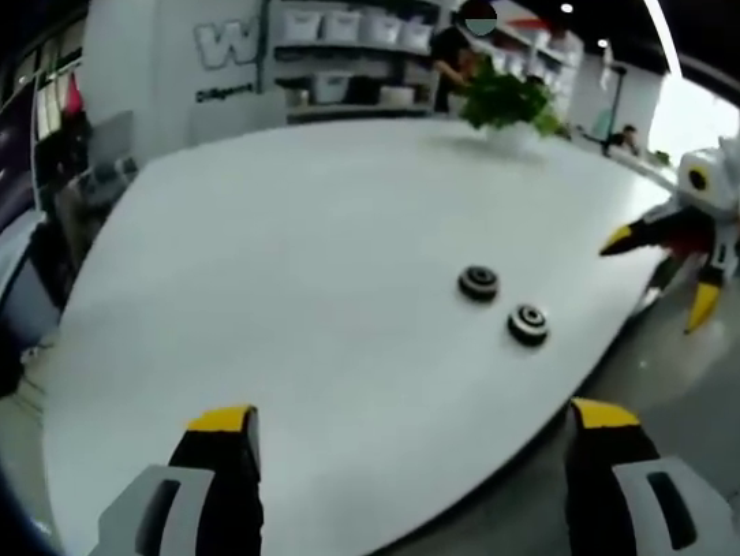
The estimated depth of the leafy green plant at (505,101) from the camera is 68.0 centimetres.
The depth of the spot at pixel (462,421) is 18.5 centimetres.
In terms of distance to the camera, between the spot at pixel (182,344) and the spot at pixel (444,443) the larger belongs to the spot at pixel (182,344).
